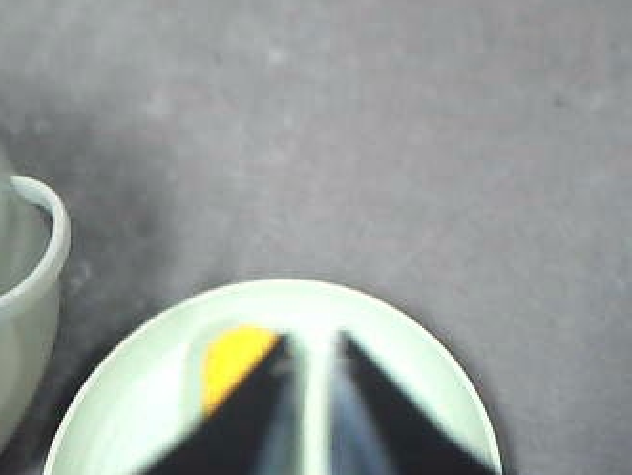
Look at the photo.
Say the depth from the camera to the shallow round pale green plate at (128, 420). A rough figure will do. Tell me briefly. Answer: About 0.42m from the camera.
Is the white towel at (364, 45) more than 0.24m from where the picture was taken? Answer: The camera can't see the white towel from here.
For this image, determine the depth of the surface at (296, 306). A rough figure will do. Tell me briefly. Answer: The camera is 0.44m from the surface at (296, 306).
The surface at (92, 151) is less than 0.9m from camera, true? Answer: Yep
